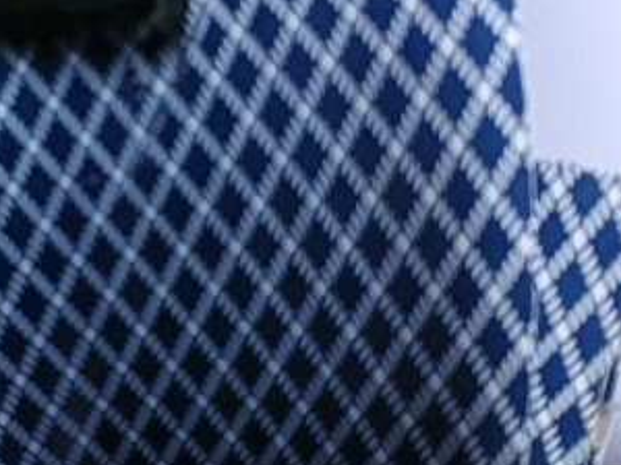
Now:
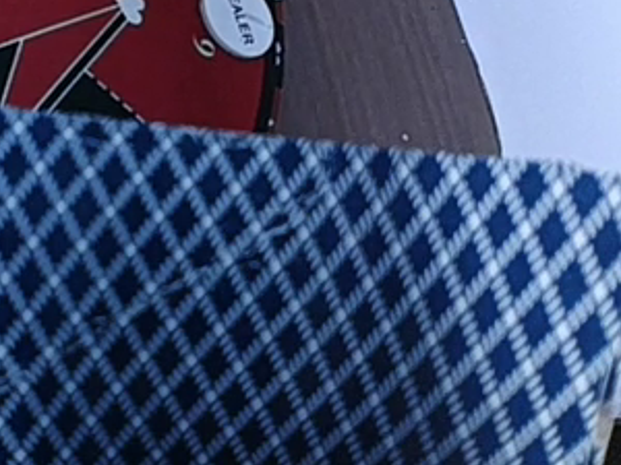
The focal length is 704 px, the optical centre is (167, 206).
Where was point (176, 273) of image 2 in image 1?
moved
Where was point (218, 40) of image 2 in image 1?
hidden
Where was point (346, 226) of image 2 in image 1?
moved
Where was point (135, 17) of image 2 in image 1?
hidden
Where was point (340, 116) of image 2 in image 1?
hidden
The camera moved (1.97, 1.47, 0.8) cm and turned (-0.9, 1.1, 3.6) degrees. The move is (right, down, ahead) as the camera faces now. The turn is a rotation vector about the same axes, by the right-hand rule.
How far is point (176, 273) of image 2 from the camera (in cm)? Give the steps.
Same point in image 1: it moved, so can't triangulate
Estimated depth ~ 5.5 cm
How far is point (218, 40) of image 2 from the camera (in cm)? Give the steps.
Same point in image 1: hidden, so can't triangulate
Estimated depth ~ 34.5 cm
